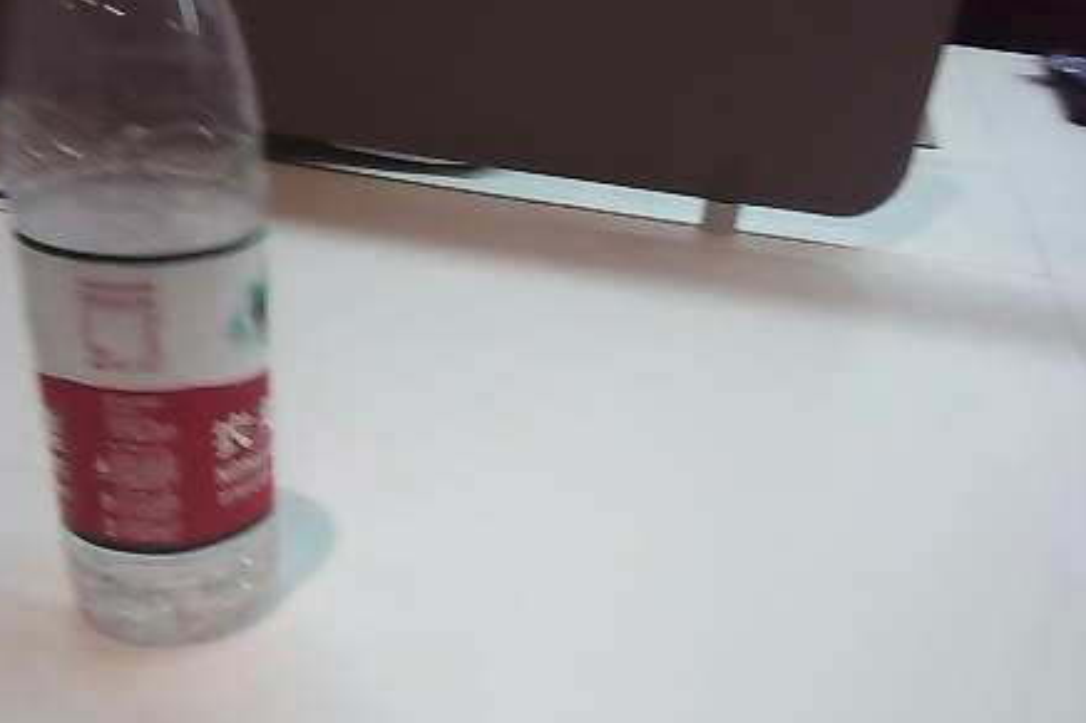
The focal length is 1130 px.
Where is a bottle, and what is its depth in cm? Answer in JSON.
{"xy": [127, 103], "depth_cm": 26.9}
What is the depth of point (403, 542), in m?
0.406
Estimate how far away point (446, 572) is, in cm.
39.4
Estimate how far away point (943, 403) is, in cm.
53.5
